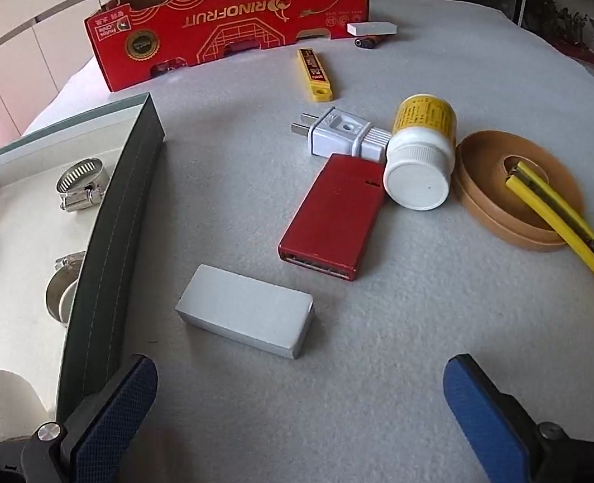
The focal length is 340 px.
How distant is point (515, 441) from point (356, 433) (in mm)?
56

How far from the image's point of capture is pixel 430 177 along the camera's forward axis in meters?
0.140

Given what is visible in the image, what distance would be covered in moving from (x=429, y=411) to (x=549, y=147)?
212 millimetres

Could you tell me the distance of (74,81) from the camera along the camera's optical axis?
0.352m

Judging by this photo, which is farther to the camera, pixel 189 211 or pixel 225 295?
pixel 189 211

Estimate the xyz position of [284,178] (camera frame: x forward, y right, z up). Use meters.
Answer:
(0.180, -0.007, 0.033)

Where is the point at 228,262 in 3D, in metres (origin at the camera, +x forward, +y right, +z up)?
(0.148, -0.030, -0.009)

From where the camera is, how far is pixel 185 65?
307 millimetres

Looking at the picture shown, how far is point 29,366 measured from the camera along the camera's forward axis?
112 millimetres

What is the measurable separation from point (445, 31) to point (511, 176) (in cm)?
34.5

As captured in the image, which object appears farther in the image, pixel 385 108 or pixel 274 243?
pixel 385 108

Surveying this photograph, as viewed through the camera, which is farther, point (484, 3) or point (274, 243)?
point (484, 3)

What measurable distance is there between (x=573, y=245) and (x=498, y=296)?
48 millimetres

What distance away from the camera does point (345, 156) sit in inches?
6.81

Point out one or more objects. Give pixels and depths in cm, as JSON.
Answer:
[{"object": "small yellow cutter", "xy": [314, 74], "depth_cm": 24.5}, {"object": "red case", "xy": [333, 216], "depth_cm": 14.7}, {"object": "yellow-labelled bottle", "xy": [420, 158], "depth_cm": 13.8}, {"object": "white eraser", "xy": [370, 28], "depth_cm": 30.3}, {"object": "white plug", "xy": [339, 134], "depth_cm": 17.3}, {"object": "grey block", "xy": [246, 311], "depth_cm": 12.1}]

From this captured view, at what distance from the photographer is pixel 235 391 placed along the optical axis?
0.112 meters

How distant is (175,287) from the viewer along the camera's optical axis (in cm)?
14.1

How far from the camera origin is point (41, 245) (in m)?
0.157
